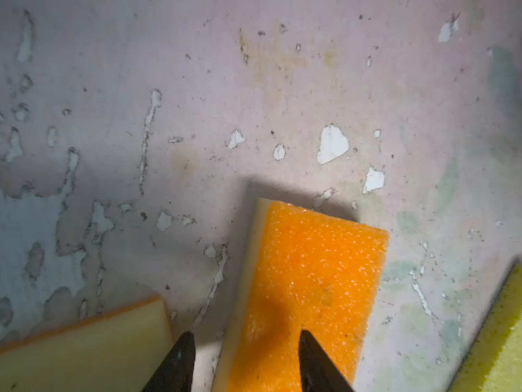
Laterally, the orange sponge at (309, 271) lies away from the gripper tips by three centimetres to the right.
In the photo, the pale yellow sponge at (75, 350) is found to the left of the gripper.
Seen from the camera, the orange sponge at (309, 271) lies at a depth of ten centimetres.
